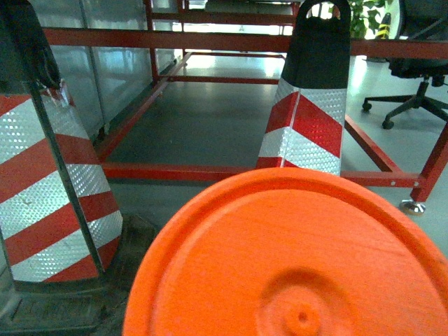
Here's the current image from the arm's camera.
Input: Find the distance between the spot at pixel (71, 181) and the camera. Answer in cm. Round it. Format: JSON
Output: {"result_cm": 54}
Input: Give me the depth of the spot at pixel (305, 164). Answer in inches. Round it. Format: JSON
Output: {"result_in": 22}
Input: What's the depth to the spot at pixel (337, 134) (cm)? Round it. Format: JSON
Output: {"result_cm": 55}
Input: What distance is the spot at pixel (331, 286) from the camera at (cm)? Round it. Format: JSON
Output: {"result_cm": 9}
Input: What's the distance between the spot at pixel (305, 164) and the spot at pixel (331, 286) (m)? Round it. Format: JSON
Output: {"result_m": 0.49}
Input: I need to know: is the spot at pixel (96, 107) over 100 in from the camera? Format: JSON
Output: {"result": false}
